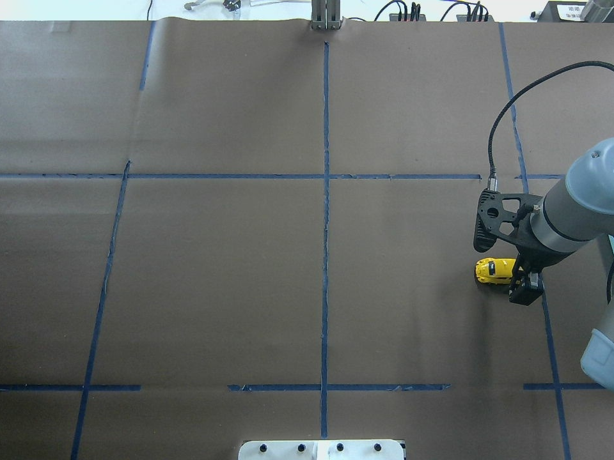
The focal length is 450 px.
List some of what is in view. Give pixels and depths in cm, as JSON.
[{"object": "grey aluminium frame post", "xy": [325, 15], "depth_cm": 99.1}, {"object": "silver metal cylinder", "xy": [593, 11], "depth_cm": 107.9}]
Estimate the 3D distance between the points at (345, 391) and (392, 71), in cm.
67.4
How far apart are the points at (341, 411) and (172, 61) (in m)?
0.806
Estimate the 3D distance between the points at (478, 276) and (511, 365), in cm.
16.1
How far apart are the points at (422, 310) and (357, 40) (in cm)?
62.9
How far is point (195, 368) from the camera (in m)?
0.765
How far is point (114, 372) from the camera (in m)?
0.763
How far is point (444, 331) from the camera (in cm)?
79.2
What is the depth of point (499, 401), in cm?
75.6
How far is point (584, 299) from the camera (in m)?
0.816
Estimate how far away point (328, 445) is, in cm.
70.8
